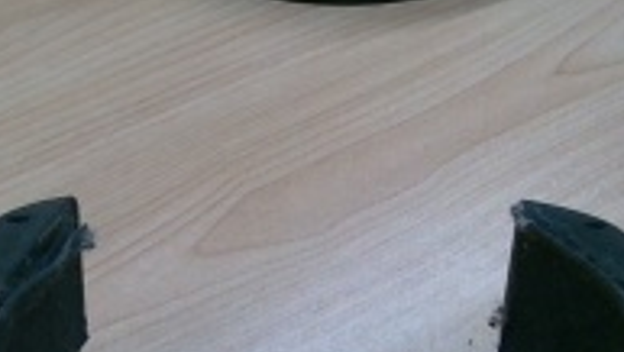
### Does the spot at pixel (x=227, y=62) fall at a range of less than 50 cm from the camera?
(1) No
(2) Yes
2

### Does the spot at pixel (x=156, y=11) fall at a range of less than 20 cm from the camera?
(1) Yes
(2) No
2

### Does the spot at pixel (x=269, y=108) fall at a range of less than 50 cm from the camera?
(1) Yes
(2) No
1

